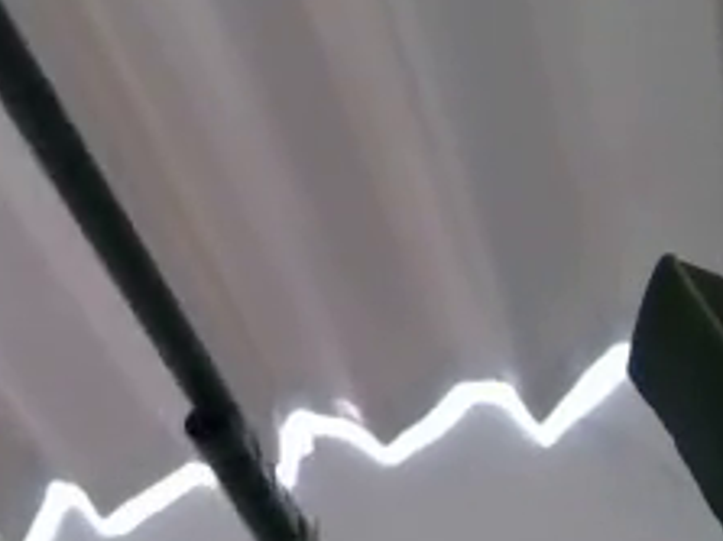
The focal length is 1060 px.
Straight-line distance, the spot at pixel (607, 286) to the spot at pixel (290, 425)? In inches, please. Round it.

That's roughly 15 in.

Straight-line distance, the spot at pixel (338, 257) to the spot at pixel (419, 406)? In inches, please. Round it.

That's roughly 11 in.

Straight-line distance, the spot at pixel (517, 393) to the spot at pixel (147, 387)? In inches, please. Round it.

That's roughly 17 in.

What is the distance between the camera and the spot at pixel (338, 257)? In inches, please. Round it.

Around 43 in.

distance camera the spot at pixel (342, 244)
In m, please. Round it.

Approximately 1.07 m.

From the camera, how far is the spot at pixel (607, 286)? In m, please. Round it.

About 1.16 m.

